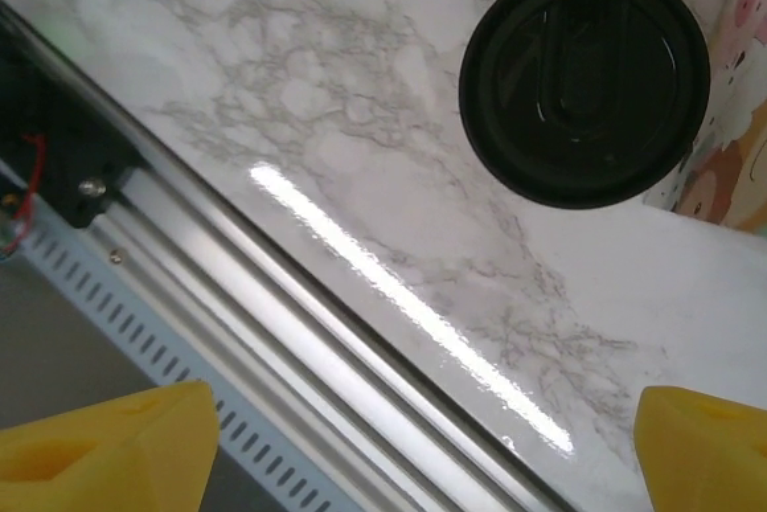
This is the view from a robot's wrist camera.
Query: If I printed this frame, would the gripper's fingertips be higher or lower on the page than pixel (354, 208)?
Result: lower
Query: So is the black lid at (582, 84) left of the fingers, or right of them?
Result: right
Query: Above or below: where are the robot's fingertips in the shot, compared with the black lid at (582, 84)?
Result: below
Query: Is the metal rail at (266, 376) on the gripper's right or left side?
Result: left
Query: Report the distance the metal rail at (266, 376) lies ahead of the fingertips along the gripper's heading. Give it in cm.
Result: 19.7 centimetres
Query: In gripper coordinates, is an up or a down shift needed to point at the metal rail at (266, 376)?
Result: down
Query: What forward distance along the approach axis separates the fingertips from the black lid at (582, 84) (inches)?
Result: 4.3 inches
